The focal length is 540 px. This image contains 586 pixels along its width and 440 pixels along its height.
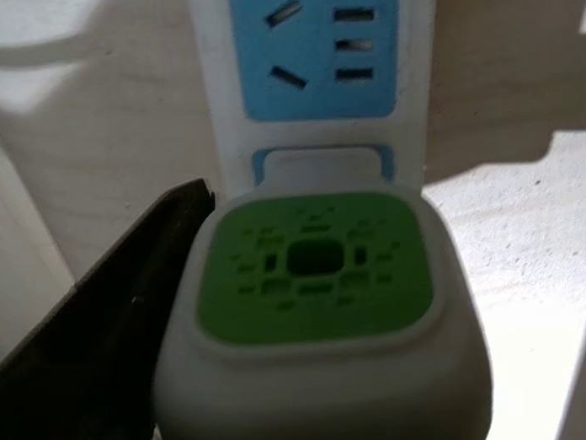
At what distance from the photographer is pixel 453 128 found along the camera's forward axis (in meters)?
0.161

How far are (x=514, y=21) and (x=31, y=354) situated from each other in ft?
0.438

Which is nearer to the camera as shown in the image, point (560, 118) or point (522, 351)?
point (560, 118)

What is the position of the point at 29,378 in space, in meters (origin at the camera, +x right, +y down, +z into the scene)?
(-0.034, 0.021, 0.076)

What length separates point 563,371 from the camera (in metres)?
0.230

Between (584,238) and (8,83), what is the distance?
0.627ft

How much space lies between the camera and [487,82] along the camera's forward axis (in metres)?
0.151

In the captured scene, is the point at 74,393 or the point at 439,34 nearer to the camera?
the point at 74,393

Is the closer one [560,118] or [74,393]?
[74,393]

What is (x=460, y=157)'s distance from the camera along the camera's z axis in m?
0.167

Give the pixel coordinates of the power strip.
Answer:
(315, 40)

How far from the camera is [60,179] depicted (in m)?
0.188

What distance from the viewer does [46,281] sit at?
51.23 inches

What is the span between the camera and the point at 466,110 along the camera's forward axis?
15.7cm

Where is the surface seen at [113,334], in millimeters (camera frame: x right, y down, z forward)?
(-26, 17, 84)

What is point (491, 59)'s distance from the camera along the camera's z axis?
14.7cm

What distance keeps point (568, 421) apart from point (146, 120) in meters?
0.241

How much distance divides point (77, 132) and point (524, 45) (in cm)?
13.4
